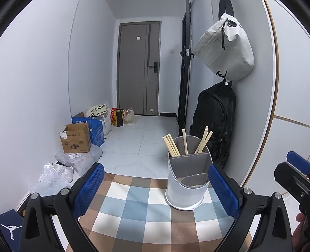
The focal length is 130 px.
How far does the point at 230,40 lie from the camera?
0.942 feet

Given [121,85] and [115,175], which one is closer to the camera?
[115,175]

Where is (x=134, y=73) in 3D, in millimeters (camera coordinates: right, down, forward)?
(-406, -1022, 2321)

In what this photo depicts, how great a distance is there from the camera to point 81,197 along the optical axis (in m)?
0.063

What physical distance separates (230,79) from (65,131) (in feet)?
3.871

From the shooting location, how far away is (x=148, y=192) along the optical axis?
0.339 meters

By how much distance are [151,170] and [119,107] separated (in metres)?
1.858

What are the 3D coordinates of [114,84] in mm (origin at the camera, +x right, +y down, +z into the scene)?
(-808, -829, 2338)

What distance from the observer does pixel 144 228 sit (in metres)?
0.223

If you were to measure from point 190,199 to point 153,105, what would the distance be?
235.8 cm

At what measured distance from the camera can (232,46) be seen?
11.99 inches

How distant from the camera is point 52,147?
2.670ft

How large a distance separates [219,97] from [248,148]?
0.232 meters

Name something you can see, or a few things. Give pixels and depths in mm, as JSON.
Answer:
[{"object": "holder", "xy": [186, 187], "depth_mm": 240}, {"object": "cloth", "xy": [135, 211], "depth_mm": 272}, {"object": "light grey bag", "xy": [227, 52], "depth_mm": 328}, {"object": "black backpack", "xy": [215, 121], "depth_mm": 446}]

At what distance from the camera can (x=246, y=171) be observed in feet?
1.193

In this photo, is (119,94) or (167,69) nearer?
(167,69)

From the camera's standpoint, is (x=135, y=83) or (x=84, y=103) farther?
(x=135, y=83)

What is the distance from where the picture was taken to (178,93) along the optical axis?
2402 millimetres
